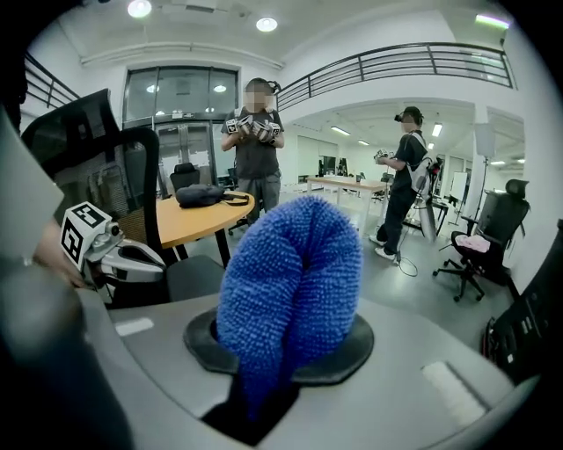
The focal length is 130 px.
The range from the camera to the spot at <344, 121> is 3293 millimeters.
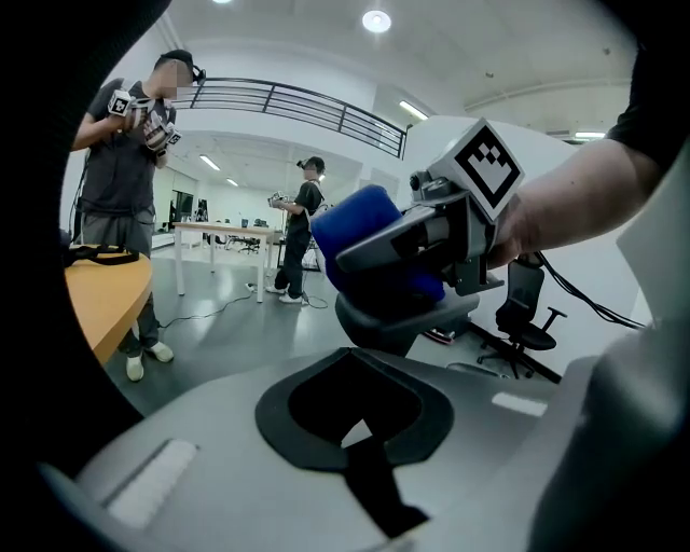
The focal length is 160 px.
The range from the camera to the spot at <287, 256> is 1570 millimeters.
